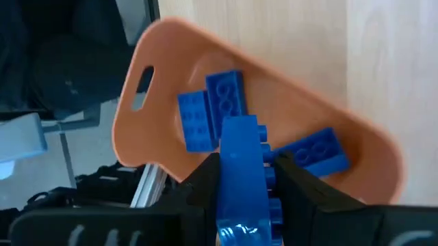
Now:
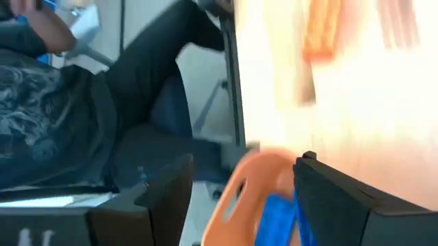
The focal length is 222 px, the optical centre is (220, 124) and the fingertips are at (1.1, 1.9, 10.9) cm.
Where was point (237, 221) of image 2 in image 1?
[150, 111]
